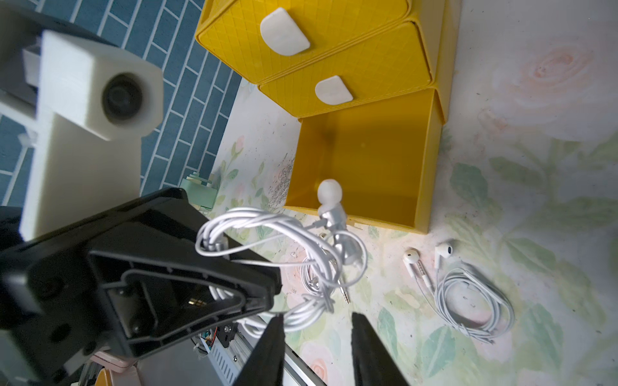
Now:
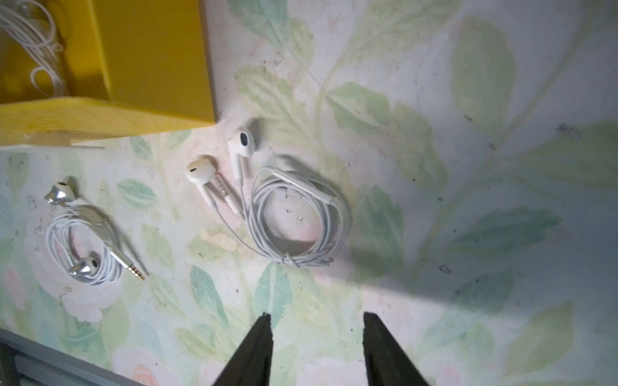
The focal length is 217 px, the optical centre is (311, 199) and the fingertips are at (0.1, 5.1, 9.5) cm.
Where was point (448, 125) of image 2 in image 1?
[605, 284]
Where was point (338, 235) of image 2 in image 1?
[501, 326]
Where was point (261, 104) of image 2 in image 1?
[459, 233]
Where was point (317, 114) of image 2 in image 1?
[498, 248]
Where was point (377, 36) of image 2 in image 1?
[549, 220]
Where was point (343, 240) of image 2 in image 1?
[506, 332]
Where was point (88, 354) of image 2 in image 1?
[287, 336]
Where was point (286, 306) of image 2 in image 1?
[448, 361]
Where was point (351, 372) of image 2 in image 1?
out of view
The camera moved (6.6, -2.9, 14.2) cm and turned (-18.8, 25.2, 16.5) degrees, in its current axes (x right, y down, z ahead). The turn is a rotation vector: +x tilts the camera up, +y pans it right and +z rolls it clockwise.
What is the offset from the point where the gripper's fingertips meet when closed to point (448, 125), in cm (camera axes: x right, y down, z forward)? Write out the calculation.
Match in image 1: (605, 284)
Lens distortion: small, but non-square pixels can throw off triangulation
Depth by eye ≈ 10.6 cm
Right of the camera ≈ 6.7 cm
Down from the camera ≈ -3.4 cm
Offset = (right, down, depth) − fingertips = (6.7, -3.4, 10.6) − (0.1, 5.1, 9.5) = (6.6, -8.5, 1.1) cm
Between the fingers? no
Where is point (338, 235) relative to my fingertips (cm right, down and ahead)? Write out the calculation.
Match in image 1: (501, 326)
Lens distortion: small
With the camera's turn undone = (501, 326) rotated by (18.8, -25.2, -16.5) degrees = (376, 197)
Parallax in x = 376 − 338 = 38 px
Pixels from centre = 376 − 311 = 65 px
Depth = (focal length × move right − pixels from centre × move ahead) ÷ parallax = (217 × 6.6 − 65 × 14.2) ÷ 38 = (1432.2 − 923) ÷ 38 = 509.2 ÷ 38 = 13.4 cm
Right of the camera ≈ 1.6 cm
Down from the camera ≈ 2.0 cm
Offset = (right, down, depth) − fingertips = (1.6, 2.0, 13.4) − (0.1, 5.1, 9.5) = (1.5, -3.1, 3.9) cm
Between the fingers? no
